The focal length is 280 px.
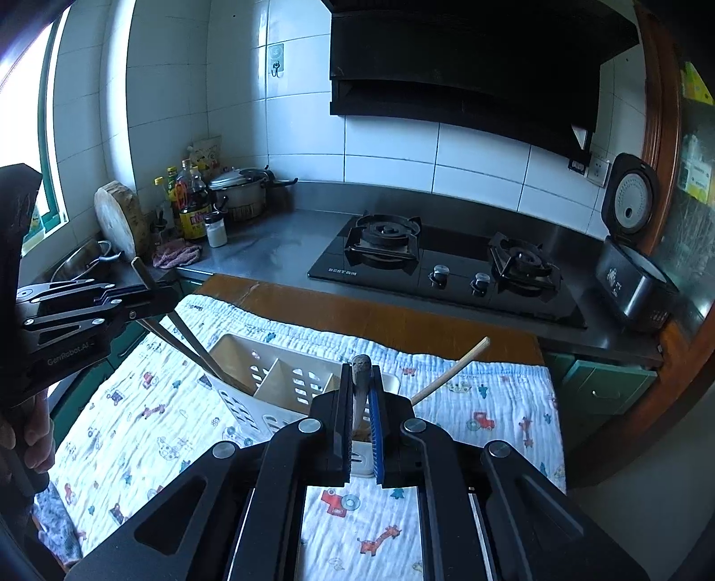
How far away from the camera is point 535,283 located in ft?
2.159

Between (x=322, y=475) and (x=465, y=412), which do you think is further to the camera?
(x=465, y=412)

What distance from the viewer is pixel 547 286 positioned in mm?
650

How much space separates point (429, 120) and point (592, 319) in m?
0.768

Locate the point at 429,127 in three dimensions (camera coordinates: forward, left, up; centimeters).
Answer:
(76.5, -24.5, 59.5)

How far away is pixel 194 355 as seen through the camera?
0.227 metres

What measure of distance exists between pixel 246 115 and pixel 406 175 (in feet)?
2.304

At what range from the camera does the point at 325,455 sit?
0.071 meters

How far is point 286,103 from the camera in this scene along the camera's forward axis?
2.676 feet

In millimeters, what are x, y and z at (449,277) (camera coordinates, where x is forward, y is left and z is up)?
(677, -240, 69)

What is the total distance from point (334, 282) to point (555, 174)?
0.863 meters

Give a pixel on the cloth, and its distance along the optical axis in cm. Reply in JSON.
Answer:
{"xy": [134, 424], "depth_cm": 29.9}

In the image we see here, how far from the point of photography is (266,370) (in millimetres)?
300

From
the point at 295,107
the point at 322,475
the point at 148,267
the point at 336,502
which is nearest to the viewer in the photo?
the point at 322,475

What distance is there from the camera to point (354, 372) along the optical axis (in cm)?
11.6

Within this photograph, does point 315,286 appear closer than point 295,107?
Yes

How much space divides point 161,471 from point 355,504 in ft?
0.875

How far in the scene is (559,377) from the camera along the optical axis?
0.551 metres

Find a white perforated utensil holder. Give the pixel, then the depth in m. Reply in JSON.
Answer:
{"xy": [277, 380], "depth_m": 0.282}
